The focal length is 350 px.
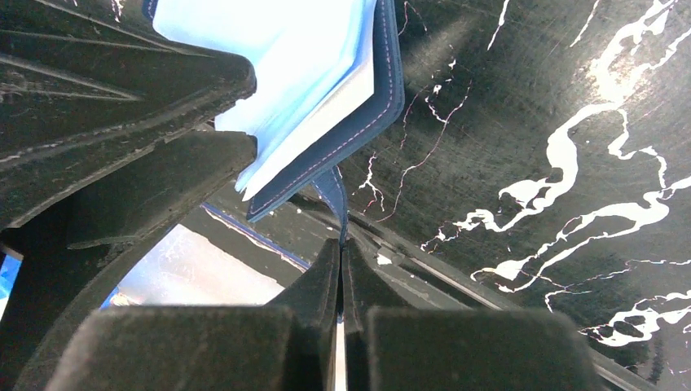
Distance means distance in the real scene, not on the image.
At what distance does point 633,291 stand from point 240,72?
0.226 m

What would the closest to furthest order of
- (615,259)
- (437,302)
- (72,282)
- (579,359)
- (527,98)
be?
(579,359) → (72,282) → (527,98) → (615,259) → (437,302)

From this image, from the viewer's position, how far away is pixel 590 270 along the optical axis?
0.640 feet

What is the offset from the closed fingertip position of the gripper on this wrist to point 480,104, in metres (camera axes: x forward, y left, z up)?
(0.012, -0.064, 0.062)

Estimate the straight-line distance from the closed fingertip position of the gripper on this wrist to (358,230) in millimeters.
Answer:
112

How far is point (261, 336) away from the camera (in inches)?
1.25

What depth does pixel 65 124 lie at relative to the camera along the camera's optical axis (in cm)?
8.7

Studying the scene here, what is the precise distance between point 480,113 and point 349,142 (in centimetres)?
7.9

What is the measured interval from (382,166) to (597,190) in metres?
0.107

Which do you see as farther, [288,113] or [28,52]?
[288,113]

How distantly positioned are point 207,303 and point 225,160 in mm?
399

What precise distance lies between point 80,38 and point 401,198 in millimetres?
167

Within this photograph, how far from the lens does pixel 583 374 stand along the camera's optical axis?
30 millimetres

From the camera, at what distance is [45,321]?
0.355ft

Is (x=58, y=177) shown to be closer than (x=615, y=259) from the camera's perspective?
Yes

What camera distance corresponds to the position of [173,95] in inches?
3.97

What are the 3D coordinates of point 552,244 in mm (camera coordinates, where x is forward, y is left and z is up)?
(194, -114, -25)

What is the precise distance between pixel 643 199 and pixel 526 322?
173 millimetres

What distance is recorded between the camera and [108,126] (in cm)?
9.0

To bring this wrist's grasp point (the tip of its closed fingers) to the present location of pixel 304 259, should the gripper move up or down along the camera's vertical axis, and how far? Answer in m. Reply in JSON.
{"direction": "down", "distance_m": 0.034}

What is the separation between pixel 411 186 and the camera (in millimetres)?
209

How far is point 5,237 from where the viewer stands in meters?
0.118

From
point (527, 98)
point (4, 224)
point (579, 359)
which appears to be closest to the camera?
point (579, 359)

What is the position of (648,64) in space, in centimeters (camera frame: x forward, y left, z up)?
(12.7, -11.0, 4.9)

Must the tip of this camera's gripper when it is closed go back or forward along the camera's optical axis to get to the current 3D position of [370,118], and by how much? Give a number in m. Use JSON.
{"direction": "back", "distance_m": 0.034}

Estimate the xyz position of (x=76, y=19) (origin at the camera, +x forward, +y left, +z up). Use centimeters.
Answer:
(9.9, 7.6, 5.1)

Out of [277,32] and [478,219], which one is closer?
[277,32]
